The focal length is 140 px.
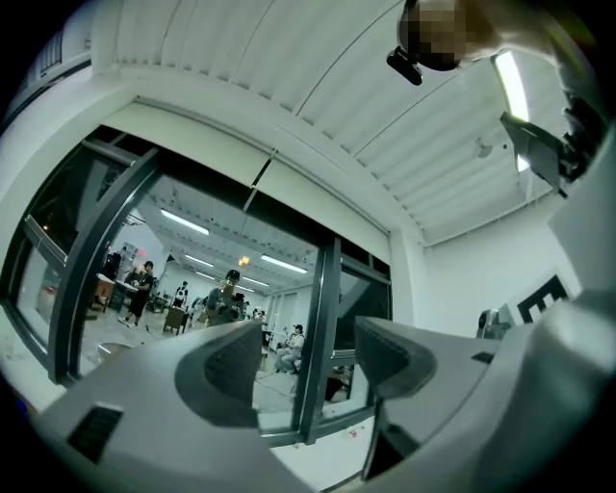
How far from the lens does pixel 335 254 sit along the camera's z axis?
3.957 feet

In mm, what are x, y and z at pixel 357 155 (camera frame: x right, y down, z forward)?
(536, -981, 1330)

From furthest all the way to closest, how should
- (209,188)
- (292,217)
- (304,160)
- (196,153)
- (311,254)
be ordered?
(311,254) → (292,217) → (304,160) → (209,188) → (196,153)

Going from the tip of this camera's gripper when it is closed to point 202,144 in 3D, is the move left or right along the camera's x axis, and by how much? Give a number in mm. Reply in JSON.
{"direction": "left", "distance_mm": 784}

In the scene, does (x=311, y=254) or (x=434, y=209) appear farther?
(x=311, y=254)

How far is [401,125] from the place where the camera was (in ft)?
3.106

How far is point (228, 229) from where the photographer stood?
10.097 feet

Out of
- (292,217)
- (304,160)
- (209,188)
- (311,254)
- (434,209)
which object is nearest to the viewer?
(209,188)

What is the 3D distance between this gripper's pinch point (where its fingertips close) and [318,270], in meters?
1.202

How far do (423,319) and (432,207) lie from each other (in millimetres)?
1505

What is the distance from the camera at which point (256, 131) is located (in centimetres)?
100.3

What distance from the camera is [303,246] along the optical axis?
3.228 m

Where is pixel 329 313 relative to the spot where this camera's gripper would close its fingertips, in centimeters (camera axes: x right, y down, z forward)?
(15.6, 41.2, 86.8)

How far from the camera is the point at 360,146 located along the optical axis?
1243 mm

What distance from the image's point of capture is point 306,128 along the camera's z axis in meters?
1.116

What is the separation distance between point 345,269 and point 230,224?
264.4 centimetres

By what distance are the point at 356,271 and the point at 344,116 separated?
1.445 metres

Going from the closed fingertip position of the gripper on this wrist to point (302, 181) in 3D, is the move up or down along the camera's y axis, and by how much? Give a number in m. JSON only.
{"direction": "up", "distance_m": 0.659}

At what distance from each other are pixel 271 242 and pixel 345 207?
217.9 centimetres

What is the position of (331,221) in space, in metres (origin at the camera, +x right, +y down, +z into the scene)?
(0.218, -0.233, 1.251)

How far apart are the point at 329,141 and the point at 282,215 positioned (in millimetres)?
885

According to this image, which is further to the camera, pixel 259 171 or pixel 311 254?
pixel 311 254

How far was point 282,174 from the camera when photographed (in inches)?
44.38

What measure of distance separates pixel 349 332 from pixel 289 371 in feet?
9.624

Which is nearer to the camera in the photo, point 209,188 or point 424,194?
point 209,188

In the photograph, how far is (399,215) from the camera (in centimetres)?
171.1

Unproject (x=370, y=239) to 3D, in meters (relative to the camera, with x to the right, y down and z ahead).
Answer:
(0.699, -0.101, 1.522)
